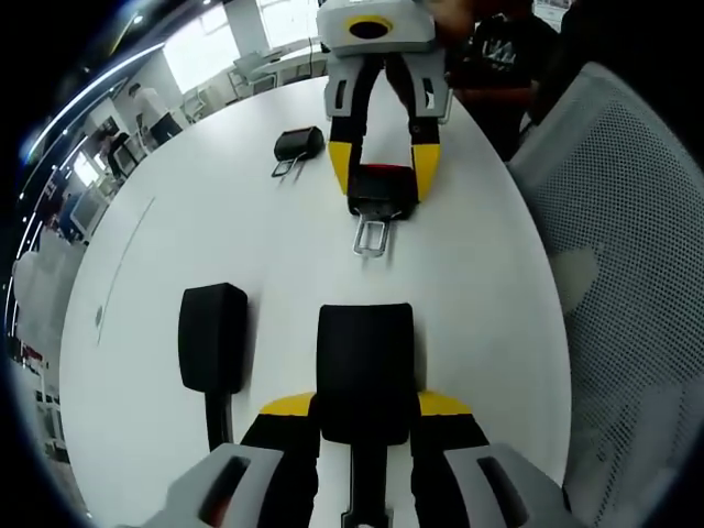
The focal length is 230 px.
deeper object, the spot at column 168, row 342 vs the spot at column 177, row 277:
spot at column 177, row 277
the spot at column 380, row 308/the spot at column 416, row 134 farther from lens:
spot at column 416, row 134
distance from camera to the spot at column 267, row 365 (mm):
137
camera-to-spot at column 488, row 304 distance (mm):
137
camera depth of the spot at column 466, row 278 (mm):
147
